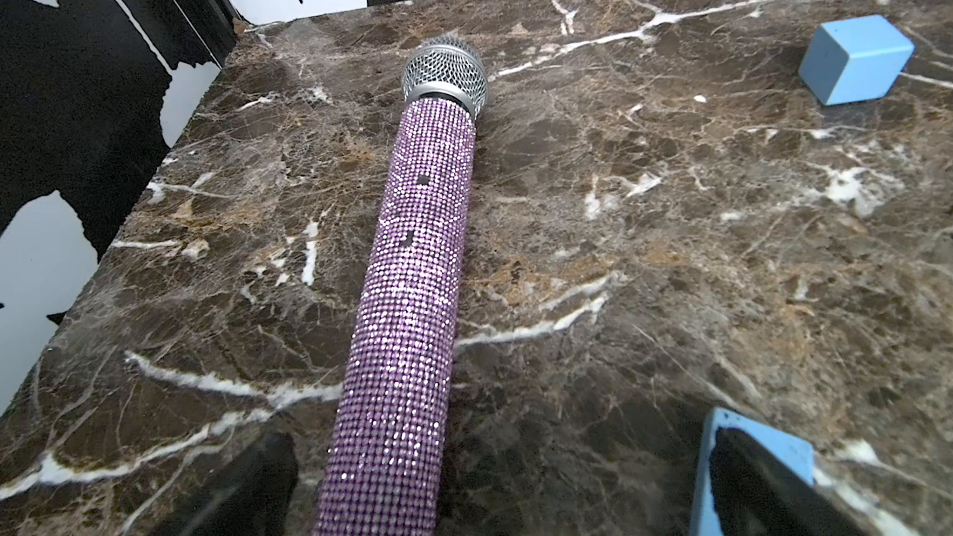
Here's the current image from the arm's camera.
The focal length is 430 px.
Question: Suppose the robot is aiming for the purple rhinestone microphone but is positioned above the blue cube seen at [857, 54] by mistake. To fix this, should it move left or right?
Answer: left

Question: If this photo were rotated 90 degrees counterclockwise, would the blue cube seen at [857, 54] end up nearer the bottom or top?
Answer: top

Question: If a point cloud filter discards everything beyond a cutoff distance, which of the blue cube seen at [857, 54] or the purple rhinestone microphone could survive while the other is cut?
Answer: the purple rhinestone microphone

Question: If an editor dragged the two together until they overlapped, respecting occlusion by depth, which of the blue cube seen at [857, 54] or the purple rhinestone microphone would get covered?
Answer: the blue cube

